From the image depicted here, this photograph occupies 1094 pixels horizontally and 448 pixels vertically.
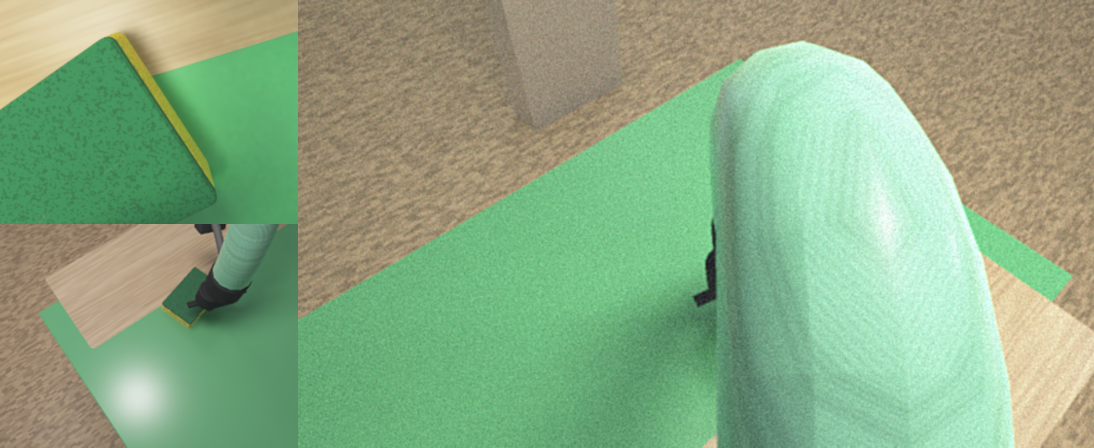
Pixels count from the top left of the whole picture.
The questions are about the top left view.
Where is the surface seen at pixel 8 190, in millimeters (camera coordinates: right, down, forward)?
(-56, 31, 117)

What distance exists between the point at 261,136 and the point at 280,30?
46 mm

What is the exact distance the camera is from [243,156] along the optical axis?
0.139 metres

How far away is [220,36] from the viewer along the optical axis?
123 mm

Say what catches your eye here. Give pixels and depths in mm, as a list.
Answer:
- sponge [73, 167]: 112 mm

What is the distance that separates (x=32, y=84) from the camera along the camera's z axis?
13.3 centimetres

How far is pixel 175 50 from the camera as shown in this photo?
12.5 cm

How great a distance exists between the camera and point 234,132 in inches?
5.35

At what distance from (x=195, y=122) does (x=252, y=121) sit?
2.5 cm

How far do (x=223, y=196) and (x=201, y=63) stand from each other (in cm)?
6.6

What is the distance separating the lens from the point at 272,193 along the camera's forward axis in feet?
0.474

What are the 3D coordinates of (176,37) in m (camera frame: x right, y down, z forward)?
(0.012, -0.031, 0.124)

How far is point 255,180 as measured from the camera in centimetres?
14.3

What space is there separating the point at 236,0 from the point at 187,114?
0.165 feet

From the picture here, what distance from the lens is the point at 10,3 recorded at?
0.123m
